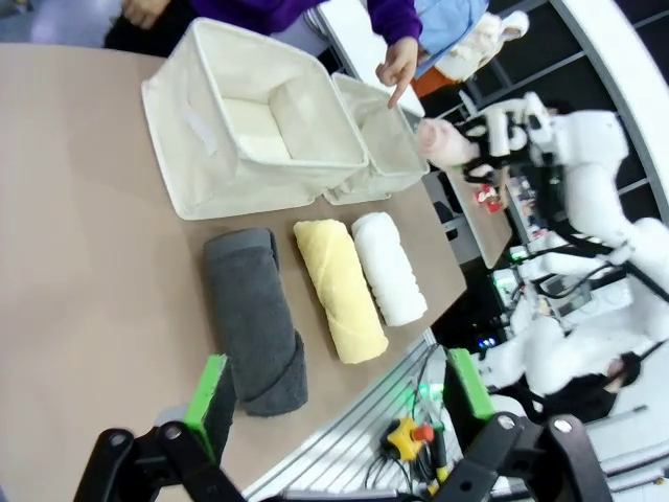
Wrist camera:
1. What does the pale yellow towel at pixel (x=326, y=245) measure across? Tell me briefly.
Roughly 7.2 cm.
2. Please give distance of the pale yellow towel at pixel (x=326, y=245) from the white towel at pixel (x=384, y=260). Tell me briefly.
Just about 15.5 cm.
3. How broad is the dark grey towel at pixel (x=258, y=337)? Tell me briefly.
Somewhere near 8.4 cm.
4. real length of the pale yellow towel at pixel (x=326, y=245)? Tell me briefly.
Roughly 21.3 cm at its longest.
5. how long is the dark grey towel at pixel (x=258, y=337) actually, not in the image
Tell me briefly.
It's 20.0 cm long.
